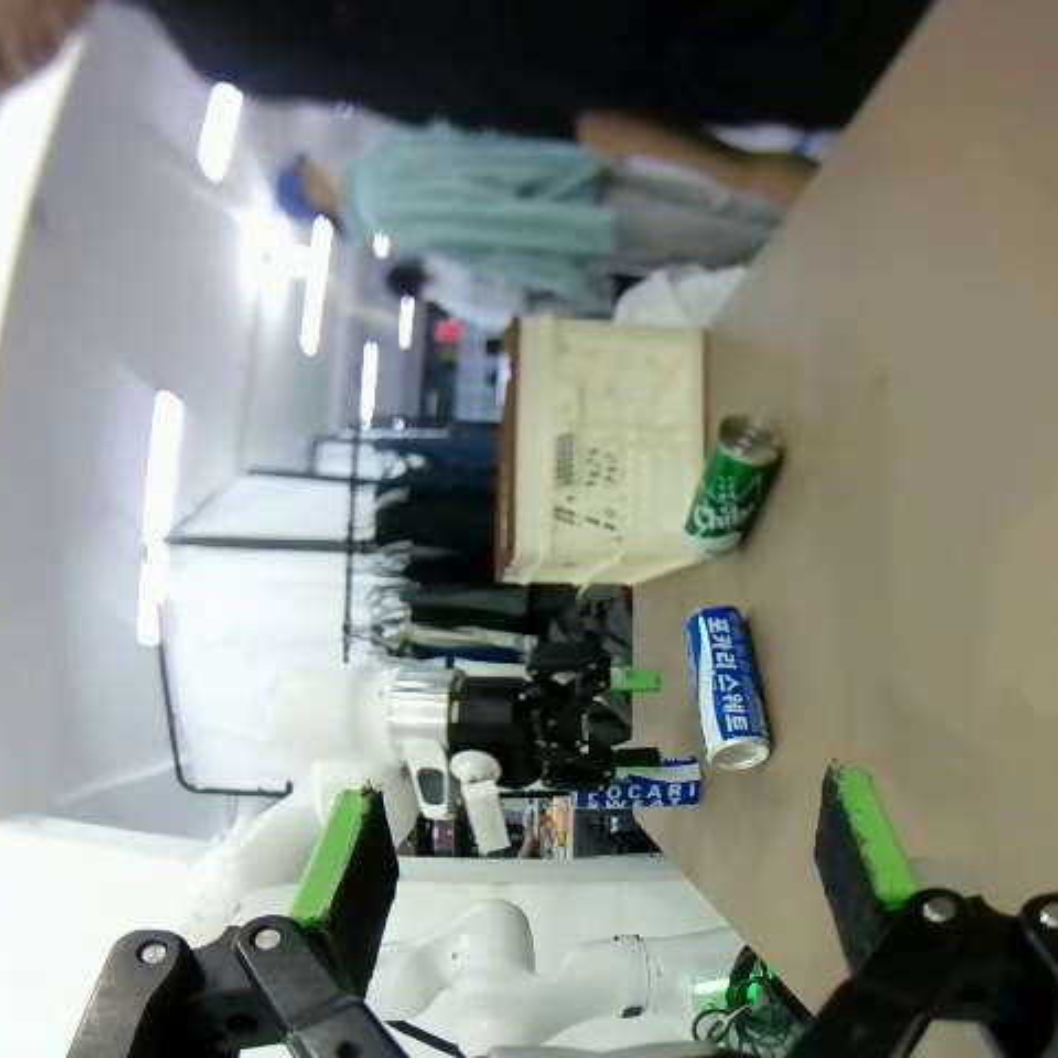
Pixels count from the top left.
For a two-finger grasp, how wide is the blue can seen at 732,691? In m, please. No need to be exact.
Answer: About 0.05 meters
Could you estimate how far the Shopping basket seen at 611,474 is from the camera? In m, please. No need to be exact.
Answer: About 0.81 meters
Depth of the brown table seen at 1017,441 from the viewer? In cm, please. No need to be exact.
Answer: About 32 centimeters
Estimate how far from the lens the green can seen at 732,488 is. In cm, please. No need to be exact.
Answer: About 63 centimeters
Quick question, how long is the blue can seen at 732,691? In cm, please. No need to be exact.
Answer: About 13 centimeters
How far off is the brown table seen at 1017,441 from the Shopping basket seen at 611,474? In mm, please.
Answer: About 517 millimeters
